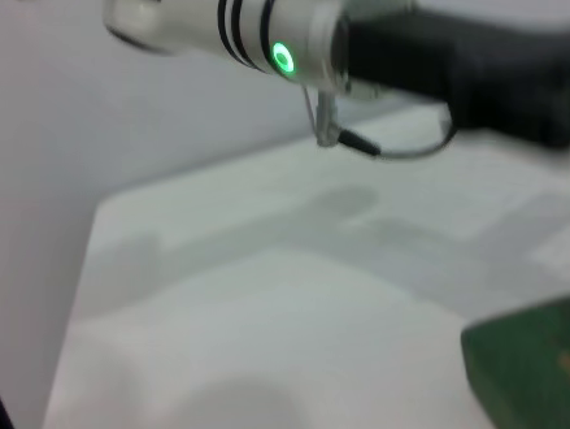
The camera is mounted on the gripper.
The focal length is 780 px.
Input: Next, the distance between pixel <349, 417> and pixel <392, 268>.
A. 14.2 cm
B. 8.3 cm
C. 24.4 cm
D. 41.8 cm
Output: A. 14.2 cm
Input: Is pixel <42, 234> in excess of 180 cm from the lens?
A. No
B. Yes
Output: A. No
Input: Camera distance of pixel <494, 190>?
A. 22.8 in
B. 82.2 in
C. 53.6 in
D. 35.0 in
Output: A. 22.8 in
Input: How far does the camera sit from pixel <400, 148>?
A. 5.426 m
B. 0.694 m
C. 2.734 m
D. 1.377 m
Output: B. 0.694 m
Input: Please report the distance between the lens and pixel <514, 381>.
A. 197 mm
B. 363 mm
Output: B. 363 mm
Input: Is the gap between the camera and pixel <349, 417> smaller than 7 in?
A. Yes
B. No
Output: B. No
